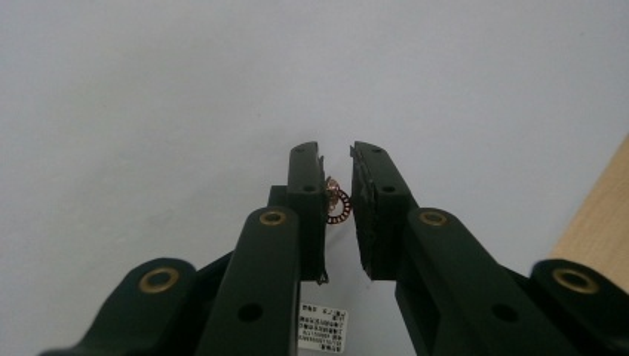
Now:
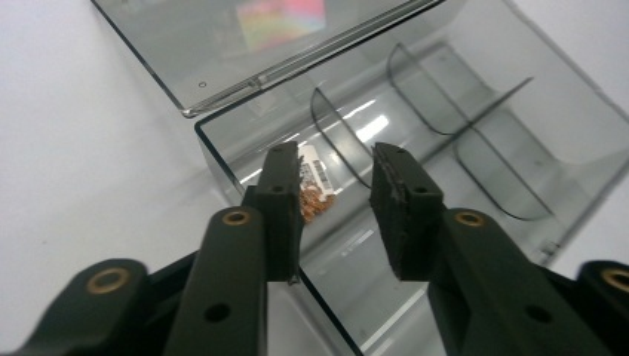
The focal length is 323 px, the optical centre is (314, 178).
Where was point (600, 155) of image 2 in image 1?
out of view
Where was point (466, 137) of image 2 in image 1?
out of view
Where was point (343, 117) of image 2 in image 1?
out of view
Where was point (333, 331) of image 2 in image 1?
out of view
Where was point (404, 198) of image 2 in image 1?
on the gripper
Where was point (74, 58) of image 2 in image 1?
out of view
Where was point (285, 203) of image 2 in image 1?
on the gripper
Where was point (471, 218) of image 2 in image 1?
on the gripper
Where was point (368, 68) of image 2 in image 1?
out of view
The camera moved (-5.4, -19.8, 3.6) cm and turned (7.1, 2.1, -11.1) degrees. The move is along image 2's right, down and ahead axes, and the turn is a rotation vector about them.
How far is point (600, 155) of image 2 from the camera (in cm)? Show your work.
In image 1: out of view, so can't triangulate
Depth by eye ~ 18.0 cm
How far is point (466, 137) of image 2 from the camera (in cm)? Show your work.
In image 1: out of view, so can't triangulate
Depth by eye ~ 19.4 cm
